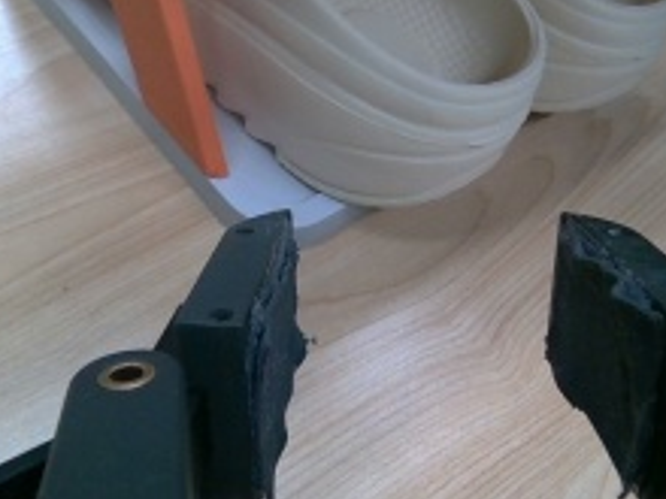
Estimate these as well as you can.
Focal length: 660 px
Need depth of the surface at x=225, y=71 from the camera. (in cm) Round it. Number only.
21
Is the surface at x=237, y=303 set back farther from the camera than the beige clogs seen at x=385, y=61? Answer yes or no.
No.
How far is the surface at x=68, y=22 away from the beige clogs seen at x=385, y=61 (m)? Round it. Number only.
0.12
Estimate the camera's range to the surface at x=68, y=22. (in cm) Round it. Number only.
24
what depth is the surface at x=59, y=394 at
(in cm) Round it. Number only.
17
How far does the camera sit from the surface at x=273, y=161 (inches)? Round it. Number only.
9
